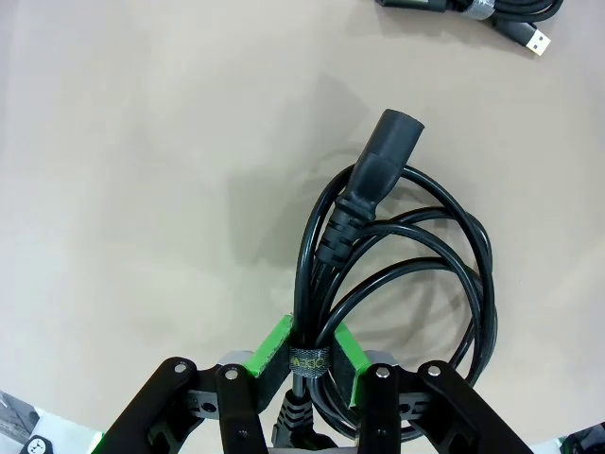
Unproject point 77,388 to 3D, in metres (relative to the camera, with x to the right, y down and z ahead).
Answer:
(-0.208, 0.143, 0.246)

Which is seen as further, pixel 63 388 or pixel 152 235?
pixel 63 388

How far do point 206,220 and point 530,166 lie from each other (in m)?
0.177

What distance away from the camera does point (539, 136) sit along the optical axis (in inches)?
5.85

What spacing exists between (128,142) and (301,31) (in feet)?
0.344

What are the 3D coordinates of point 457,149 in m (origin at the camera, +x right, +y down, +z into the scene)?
(0.075, -0.041, 0.156)

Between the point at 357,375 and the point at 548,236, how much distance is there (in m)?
0.149

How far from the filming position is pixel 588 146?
146 mm

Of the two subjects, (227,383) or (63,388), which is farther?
(63,388)

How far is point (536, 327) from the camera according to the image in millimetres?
193

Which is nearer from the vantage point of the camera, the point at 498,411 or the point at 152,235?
the point at 152,235

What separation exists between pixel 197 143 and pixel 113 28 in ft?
0.270

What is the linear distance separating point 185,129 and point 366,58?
9.3cm

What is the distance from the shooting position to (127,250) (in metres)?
0.187

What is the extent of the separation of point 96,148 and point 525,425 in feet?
1.299

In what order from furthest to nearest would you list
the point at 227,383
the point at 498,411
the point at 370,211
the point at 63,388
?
the point at 63,388, the point at 498,411, the point at 370,211, the point at 227,383

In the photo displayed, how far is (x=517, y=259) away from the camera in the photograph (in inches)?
6.89

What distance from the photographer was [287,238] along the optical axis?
0.584ft

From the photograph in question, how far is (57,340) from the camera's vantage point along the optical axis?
224mm

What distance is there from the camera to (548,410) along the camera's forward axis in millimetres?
228

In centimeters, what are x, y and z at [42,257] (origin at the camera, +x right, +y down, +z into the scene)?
(-18.6, 1.7, 19.5)

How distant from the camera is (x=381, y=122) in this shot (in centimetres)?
11.7

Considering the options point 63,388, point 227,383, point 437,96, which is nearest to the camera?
point 227,383
